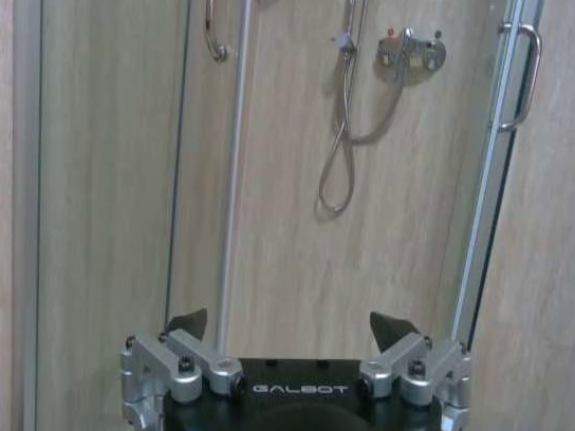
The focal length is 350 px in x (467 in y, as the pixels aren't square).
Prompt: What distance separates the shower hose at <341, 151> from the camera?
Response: around 120.5 centimeters

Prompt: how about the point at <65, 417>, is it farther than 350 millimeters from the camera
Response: yes

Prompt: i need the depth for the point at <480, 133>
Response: around 74.0 centimeters

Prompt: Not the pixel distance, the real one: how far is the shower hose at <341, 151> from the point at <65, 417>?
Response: around 97.4 centimeters

